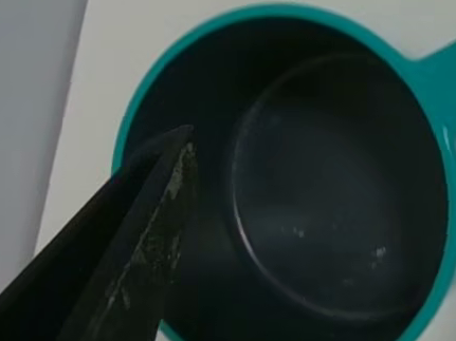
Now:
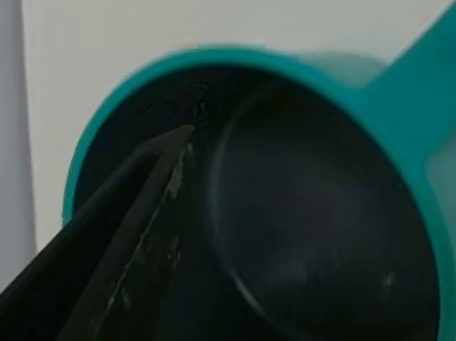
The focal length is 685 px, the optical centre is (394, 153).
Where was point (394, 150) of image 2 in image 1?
[432, 117]
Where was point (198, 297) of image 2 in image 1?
[205, 237]
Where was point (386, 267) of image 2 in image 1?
[380, 243]
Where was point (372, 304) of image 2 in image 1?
[360, 274]
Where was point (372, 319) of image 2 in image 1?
[357, 287]
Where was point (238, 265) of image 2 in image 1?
[245, 218]
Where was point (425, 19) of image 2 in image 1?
out of view
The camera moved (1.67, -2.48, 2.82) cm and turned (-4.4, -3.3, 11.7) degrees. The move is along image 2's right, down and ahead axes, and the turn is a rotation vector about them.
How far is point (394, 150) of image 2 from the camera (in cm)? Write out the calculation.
Same point in image 1: (432, 117)
Lens distortion: small
With the camera's turn undone = (432, 117) rotated by (4.4, 3.3, -11.7) degrees = (458, 53)
Parallax in y = 53 − 150 = -97 px
Pixels from centre = 53 − 153 = -100 px
Depth = (focal length × move down − pixels from centre × move ahead) ÷ parallax = (685 × (-2.48) − (-100) × 2.82) ÷ (-97) = (-1698.8 − (-282)) ÷ (-97) = -1416.8 ÷ (-97) = 14.6 cm
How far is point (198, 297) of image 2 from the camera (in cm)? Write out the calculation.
Same point in image 1: (205, 237)
Lens distortion: small
With the camera's turn undone = (205, 237) rotated by (4.4, 3.3, -11.7) degrees = (263, 215)
Parallax in y = 215 − 297 = -82 px
Pixels from centre = 215 − 153 = 62 px
Depth = (focal length × move down − pixels from centre × move ahead) ÷ parallax = (685 × (-2.48) − 62 × 2.82) ÷ (-82) = (-1698.8 − 174.84) ÷ (-82) = -1873.64 ÷ (-82) = 22.8 cm
